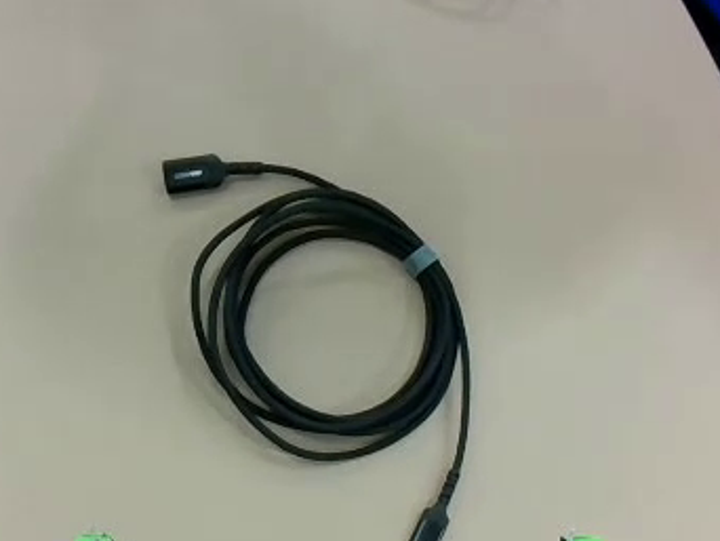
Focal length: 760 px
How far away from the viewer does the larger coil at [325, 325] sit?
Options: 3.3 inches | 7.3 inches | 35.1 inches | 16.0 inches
16.0 inches
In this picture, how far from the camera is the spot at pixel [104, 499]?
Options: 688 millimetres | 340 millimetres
340 millimetres
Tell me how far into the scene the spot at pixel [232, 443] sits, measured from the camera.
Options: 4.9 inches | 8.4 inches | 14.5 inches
14.5 inches
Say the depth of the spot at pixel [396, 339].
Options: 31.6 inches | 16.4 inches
16.4 inches
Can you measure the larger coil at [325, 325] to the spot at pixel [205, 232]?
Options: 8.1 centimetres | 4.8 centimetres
8.1 centimetres
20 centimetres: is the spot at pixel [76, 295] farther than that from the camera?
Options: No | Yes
Yes
